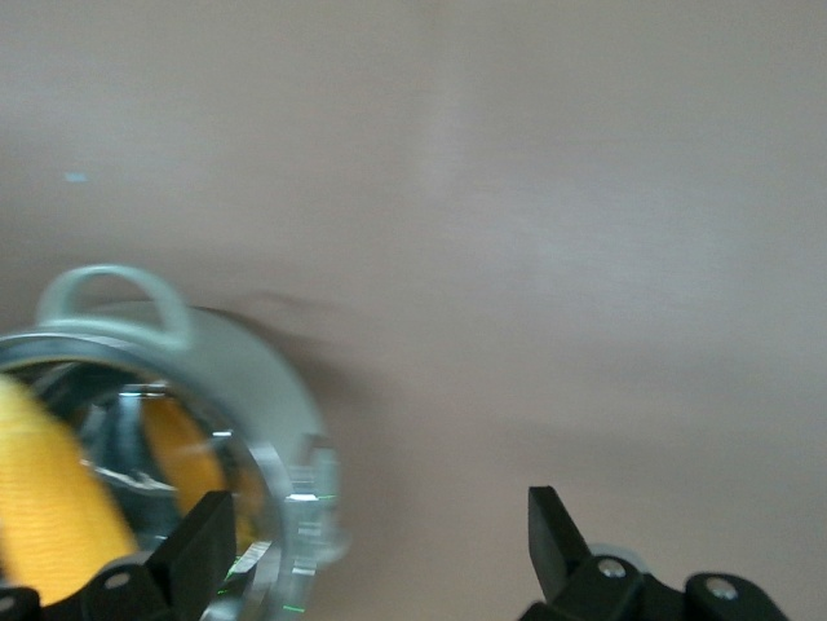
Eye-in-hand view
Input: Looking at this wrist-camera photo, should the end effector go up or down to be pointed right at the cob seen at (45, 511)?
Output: down
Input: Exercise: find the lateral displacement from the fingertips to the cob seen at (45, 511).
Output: left: 6.9 inches
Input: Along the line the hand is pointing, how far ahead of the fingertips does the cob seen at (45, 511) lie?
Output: 3.2 inches
